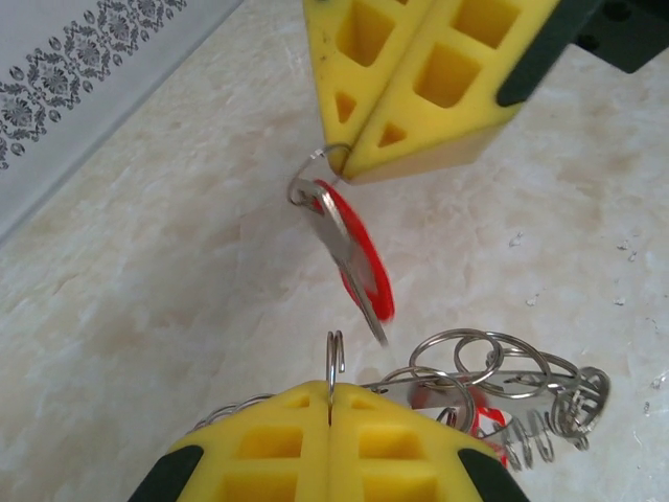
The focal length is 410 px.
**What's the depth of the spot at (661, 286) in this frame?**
Approximately 27.3 cm.

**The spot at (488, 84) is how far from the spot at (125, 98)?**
Approximately 60.6 cm.

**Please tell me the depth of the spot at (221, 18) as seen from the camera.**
Approximately 66.7 cm.

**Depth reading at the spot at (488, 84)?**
Approximately 7.8 cm.

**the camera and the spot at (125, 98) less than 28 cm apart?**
No.

